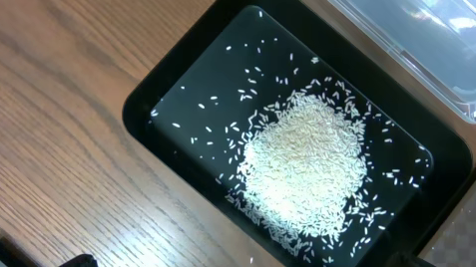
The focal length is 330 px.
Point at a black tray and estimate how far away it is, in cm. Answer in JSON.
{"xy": [254, 11], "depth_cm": 32.4}
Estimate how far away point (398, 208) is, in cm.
31.4
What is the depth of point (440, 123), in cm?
28.9
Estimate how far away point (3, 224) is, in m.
0.300
